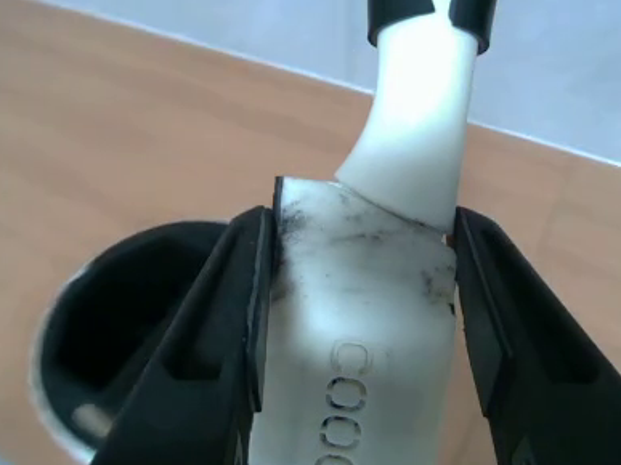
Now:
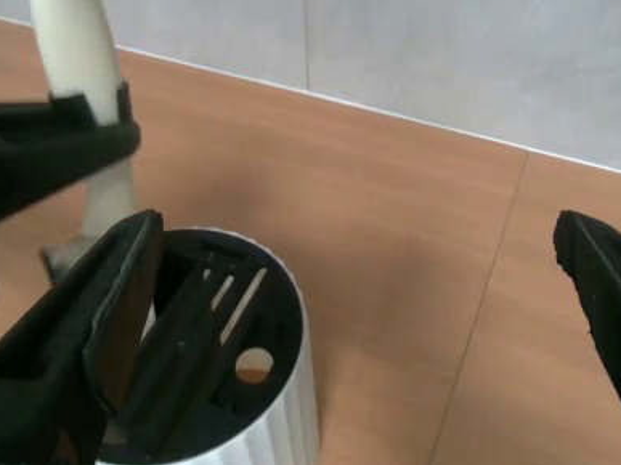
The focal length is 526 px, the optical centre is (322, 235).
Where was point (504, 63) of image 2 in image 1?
[554, 61]
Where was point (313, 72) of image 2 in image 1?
[355, 65]
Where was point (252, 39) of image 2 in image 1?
[294, 28]
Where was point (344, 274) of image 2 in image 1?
hidden
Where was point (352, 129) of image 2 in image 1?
hidden
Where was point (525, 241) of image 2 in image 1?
[566, 249]
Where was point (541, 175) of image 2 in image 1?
[587, 180]
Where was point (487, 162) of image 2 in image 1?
[530, 164]
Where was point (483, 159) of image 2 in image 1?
[526, 161]
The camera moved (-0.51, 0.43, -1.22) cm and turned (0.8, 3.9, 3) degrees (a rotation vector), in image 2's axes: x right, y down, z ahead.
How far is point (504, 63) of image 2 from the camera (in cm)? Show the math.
Same point in image 1: (554, 61)
Lens distortion: small
Without the rotation = (554, 61) rotated by (-0.8, -3.9, -3) degrees = (503, 63)
Disparity in x = 503 - 504 = -1 px, too small to triangulate
Estimated depth ≈ 61.8 cm
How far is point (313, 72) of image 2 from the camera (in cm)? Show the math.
Same point in image 1: (355, 65)
Lens distortion: small
Without the rotation = (355, 65) rotated by (-0.8, -3.9, -3) degrees = (310, 73)
Disparity in x = 310 - 313 = -3 px, too small to triangulate
Estimated depth ≈ 75.5 cm
